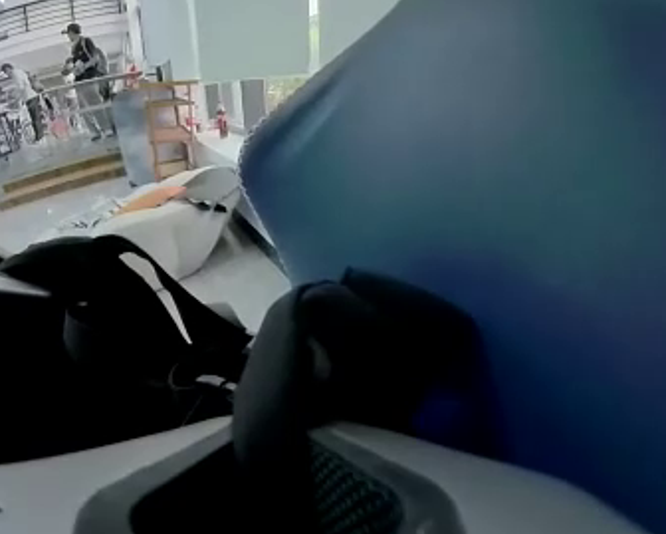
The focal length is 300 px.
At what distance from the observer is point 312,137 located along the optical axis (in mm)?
249

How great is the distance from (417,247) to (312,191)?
0.110 m

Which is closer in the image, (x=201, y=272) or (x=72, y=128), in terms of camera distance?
(x=201, y=272)

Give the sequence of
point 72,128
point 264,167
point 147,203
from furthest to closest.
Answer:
point 72,128
point 147,203
point 264,167

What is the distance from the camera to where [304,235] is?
0.281 meters

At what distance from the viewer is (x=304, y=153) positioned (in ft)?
0.839

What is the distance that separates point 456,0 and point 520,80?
0.253ft

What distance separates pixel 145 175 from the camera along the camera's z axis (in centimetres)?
213.3

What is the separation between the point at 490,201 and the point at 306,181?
15.7cm

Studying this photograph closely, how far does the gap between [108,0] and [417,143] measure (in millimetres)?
8158

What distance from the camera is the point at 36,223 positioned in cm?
167.0

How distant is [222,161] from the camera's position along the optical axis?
1.460 metres

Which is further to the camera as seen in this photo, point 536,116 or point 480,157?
point 480,157

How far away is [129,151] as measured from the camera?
2.018 metres

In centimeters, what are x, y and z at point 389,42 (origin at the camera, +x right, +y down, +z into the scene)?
(4.7, -16.4, 19.2)

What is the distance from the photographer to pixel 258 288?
1.143m

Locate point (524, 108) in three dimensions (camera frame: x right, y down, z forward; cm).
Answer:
(10.3, -8.2, 13.7)
